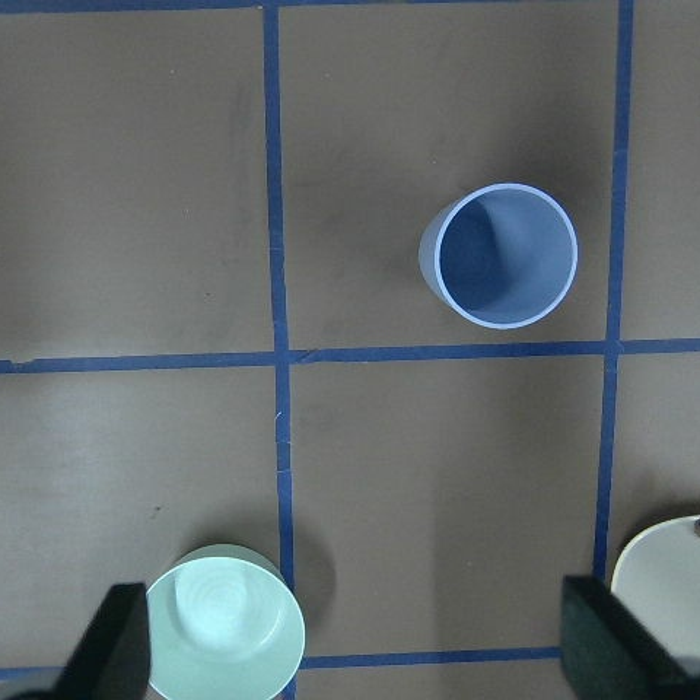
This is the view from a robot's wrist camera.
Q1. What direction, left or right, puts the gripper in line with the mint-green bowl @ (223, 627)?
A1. left

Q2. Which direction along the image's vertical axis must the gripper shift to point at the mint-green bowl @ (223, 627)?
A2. down

